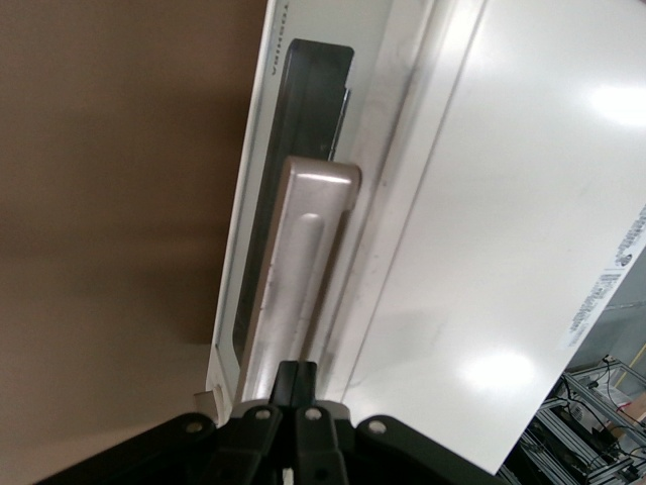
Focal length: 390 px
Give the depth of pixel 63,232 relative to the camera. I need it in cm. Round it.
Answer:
28
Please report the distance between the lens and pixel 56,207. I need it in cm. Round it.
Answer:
27
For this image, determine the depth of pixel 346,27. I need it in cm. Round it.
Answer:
17
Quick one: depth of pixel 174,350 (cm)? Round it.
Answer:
38
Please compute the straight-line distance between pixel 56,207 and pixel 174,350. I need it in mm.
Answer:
172
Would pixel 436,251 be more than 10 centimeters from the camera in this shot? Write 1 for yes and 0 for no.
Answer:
1
